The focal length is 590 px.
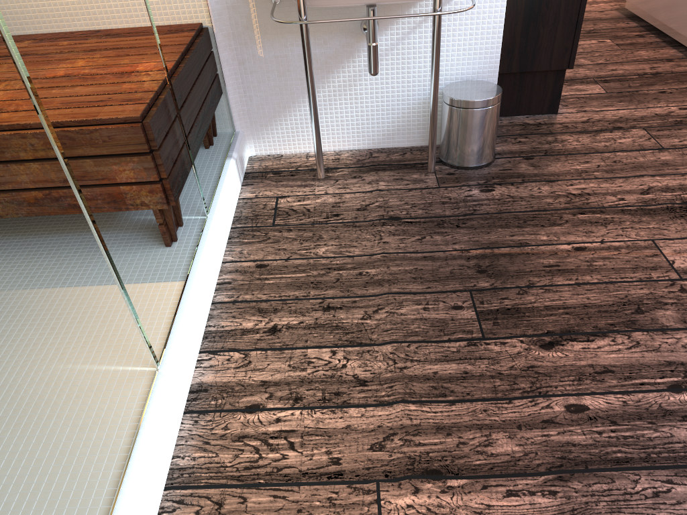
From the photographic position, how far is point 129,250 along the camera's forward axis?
1.23m

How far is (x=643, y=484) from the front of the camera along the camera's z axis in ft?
3.97

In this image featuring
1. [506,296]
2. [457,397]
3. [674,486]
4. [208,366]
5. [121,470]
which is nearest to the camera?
[121,470]

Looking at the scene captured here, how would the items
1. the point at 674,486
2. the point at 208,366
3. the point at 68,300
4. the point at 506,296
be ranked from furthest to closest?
1. the point at 506,296
2. the point at 208,366
3. the point at 674,486
4. the point at 68,300

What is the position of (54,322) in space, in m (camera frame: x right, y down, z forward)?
(-0.44, 0.06, 0.91)

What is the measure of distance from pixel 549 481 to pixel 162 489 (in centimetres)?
81

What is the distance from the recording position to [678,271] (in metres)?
1.73

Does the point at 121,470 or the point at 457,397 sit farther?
the point at 457,397

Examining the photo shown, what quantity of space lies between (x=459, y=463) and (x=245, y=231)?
112cm

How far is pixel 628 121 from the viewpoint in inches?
101

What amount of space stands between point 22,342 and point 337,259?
3.78 feet

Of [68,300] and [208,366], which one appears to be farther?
[208,366]

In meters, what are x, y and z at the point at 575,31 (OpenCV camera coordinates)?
(0.95, -1.02, 2.44)

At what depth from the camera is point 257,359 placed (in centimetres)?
155

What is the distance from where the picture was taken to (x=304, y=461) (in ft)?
4.28

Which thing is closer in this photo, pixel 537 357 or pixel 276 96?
pixel 537 357

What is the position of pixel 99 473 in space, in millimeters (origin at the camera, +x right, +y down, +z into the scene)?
(-426, 337, 1040)

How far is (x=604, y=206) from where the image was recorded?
79.9 inches

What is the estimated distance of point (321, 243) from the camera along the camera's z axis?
196 centimetres

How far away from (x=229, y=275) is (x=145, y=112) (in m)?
0.61

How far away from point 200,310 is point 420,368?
2.02 feet

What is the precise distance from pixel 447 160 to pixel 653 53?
177 cm

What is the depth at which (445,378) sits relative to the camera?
4.80 feet
